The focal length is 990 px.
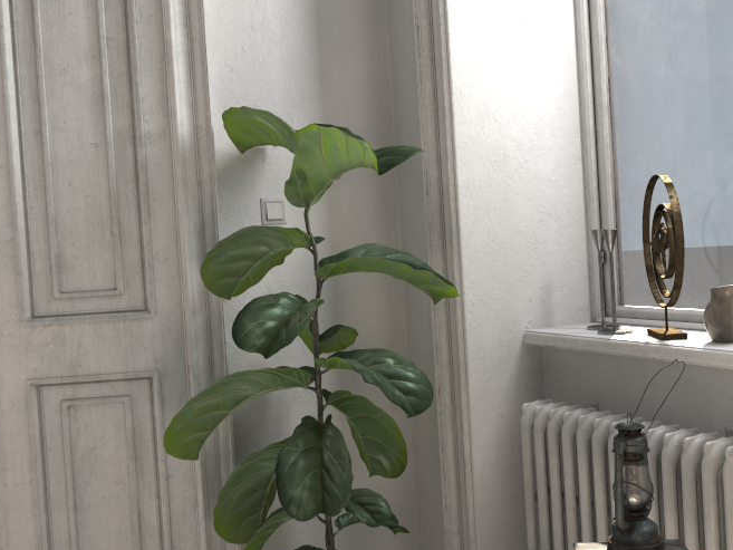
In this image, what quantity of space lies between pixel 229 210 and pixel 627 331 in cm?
120

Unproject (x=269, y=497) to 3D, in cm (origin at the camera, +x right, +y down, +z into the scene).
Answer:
(-29, 66, 294)

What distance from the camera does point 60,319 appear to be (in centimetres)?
287

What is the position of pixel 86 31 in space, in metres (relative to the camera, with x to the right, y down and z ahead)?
(-0.81, -0.70, 2.86)

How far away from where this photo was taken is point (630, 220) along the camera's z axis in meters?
2.94

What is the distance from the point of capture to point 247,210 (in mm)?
2955

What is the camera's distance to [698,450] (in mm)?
2222

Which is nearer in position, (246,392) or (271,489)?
(246,392)

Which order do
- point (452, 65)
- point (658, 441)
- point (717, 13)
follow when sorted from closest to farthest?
point (658, 441) → point (717, 13) → point (452, 65)

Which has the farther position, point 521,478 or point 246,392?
point 521,478

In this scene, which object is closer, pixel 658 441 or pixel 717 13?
pixel 658 441

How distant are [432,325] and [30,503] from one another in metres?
1.27

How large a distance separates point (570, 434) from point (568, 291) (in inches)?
22.1

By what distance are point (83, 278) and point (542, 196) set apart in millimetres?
1379

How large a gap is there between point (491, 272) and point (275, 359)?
2.30ft

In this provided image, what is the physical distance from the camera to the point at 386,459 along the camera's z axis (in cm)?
283

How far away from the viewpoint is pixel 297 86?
3.02 metres

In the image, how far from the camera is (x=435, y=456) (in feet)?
10.1

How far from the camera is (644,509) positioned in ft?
6.43

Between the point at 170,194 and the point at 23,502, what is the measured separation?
981 mm

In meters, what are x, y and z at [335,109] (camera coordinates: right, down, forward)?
(-0.10, -0.51, 3.08)

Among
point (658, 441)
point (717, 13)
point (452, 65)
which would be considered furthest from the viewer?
point (452, 65)

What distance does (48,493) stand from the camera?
114 inches
